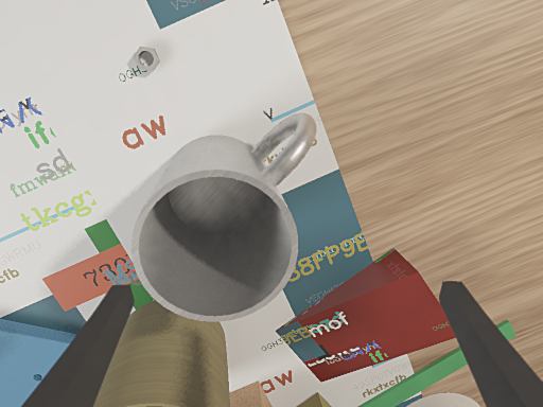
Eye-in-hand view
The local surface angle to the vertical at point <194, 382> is 0°.
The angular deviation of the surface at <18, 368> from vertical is 90°.
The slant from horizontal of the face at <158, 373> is 89°.
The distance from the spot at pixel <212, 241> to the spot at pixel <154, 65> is 11.5 cm.
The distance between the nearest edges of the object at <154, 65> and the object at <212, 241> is 4.7 cm.
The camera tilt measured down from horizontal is 71°.
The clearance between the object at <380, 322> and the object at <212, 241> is 8.2 cm.
